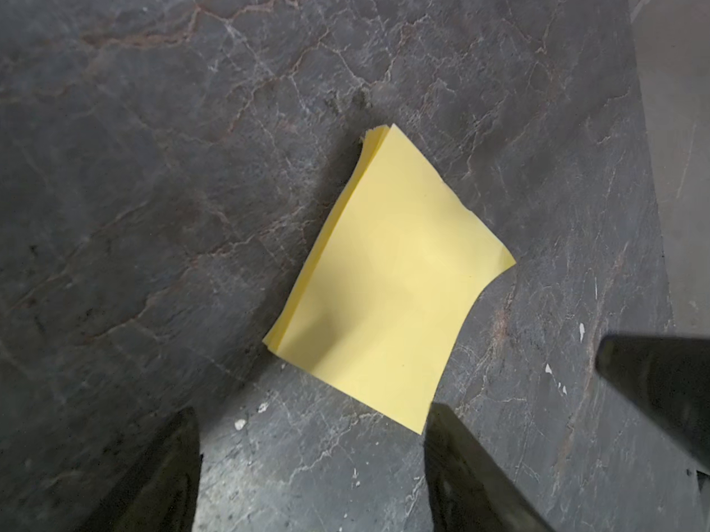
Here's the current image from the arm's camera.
sideways and vertical correction to aim the gripper at the curled yellow page (centimeters)? right by 3.1 and up by 2.0
Depth reading at the curled yellow page (centimeters)? Number only. 12.6
